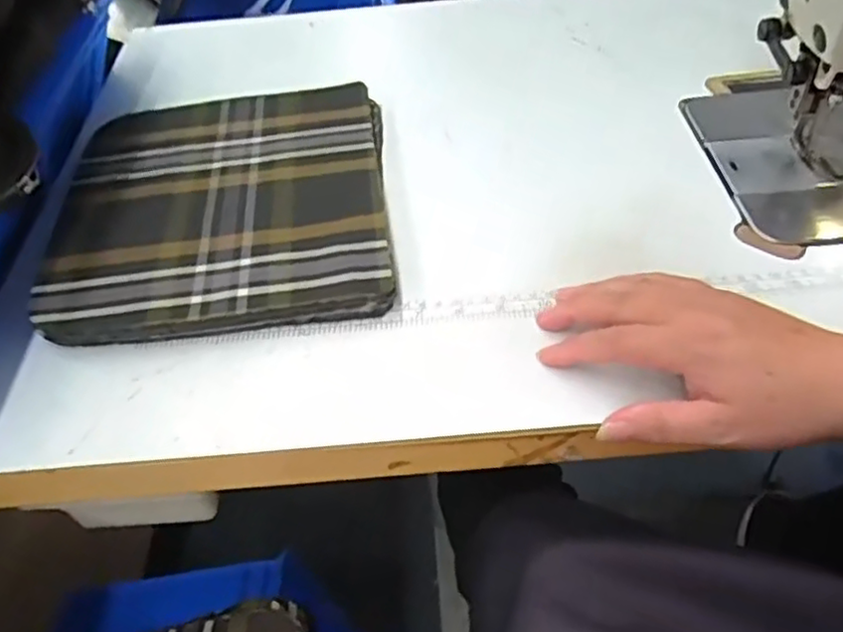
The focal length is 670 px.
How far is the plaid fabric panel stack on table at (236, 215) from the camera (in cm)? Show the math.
Endpoints: (32, 288), (393, 249)
Physical span: about 26.6 cm
Apparent span = sqrt((393 - 32)^2 + (288 - 249)^2) = 363 px
Depth = focal length * physical span / apparent span = 670 * 26.6 / 363 = 49.1 cm
